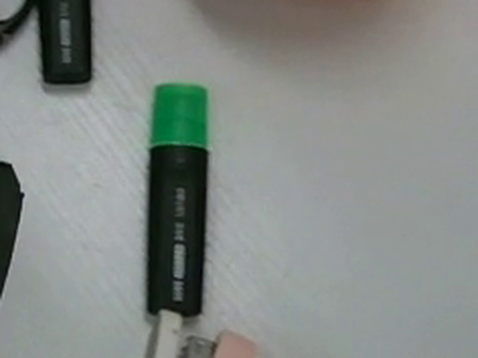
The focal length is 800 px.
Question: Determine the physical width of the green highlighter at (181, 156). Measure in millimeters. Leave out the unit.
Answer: 25

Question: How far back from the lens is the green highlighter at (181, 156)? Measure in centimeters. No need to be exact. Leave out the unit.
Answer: 35

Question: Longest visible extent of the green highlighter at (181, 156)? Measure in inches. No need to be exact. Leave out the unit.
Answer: 4

